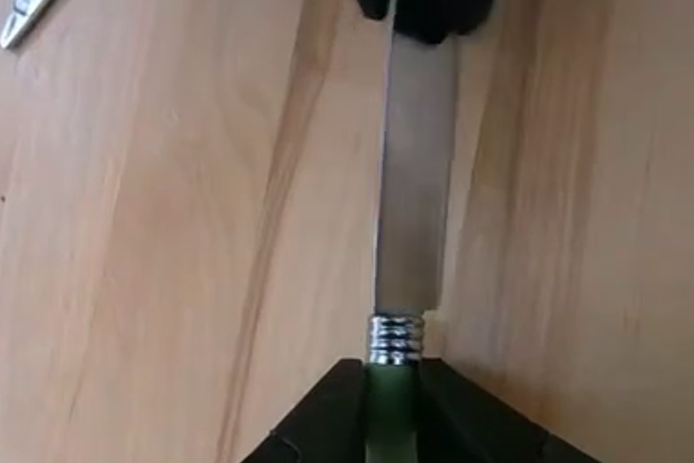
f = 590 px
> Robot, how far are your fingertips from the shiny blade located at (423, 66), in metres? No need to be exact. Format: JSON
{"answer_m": 0.06}
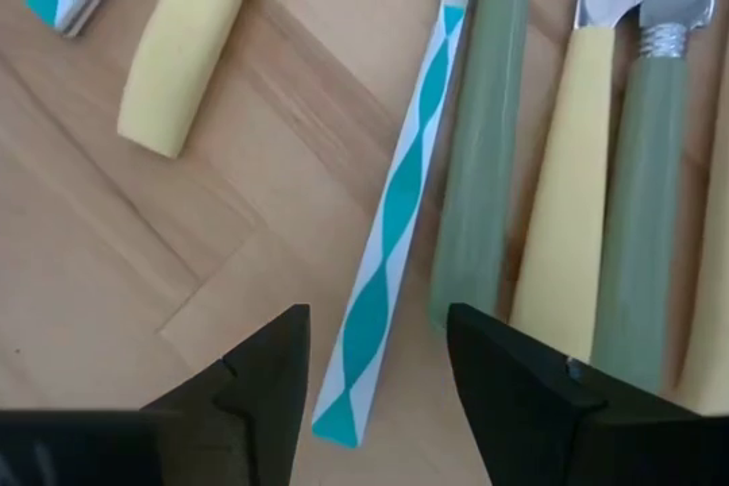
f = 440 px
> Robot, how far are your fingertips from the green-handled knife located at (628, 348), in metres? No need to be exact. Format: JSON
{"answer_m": 0.07}
